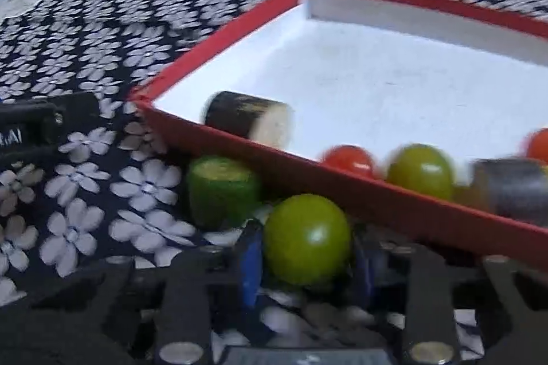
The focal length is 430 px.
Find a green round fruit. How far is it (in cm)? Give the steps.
Location: (308, 233)
Endpoints: (306, 194), (306, 285)
Size in the image = 285 - 194 = 91 px
True size: about 3.0 cm
Distance = focal length * true size / size in the image = 430 * 3.0 / 91 = 14.2 cm
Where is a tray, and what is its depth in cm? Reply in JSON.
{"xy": [381, 70], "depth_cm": 28.9}
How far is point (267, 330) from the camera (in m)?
0.138
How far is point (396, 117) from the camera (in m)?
0.246
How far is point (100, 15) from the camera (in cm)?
42.5
